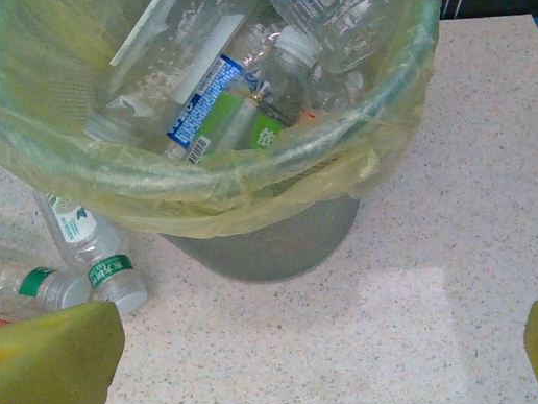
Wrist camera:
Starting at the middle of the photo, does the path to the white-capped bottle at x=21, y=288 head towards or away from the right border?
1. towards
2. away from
2. away from
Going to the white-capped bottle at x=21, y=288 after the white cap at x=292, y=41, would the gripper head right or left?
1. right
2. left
2. left
